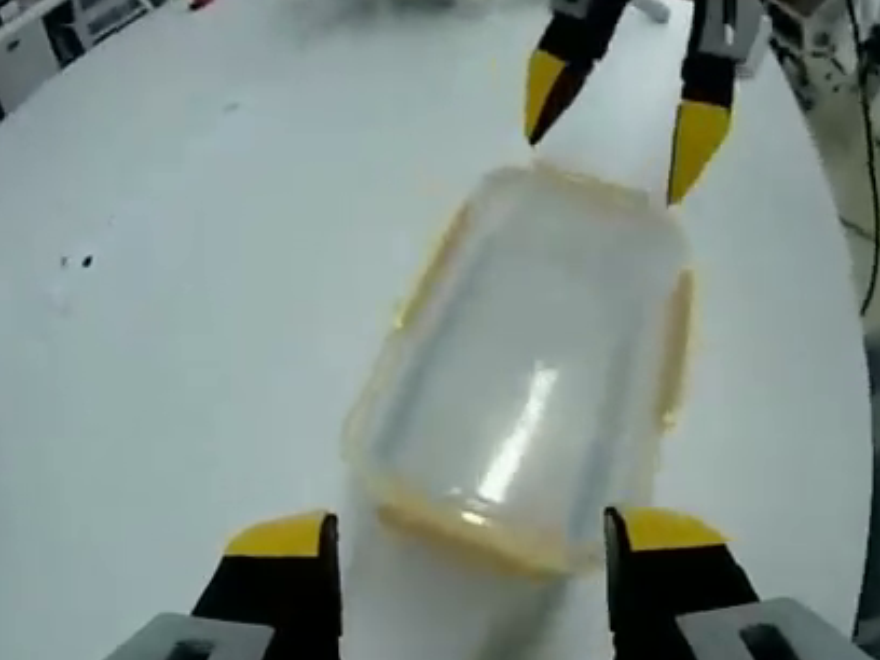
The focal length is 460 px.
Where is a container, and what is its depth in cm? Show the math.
Position in the image: (520, 395)
Opposite edges: (401, 312), (672, 419)
Apparent size = sqrt((672 - 401)^2 + (419 - 312)^2) = 291 px
True size ≈ 16.2 cm
Depth = focal length * true size / apparent size = 460 * 16.2 / 291 = 25.6 cm
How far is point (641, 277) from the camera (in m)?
0.286
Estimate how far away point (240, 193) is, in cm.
30.5
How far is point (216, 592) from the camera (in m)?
0.066
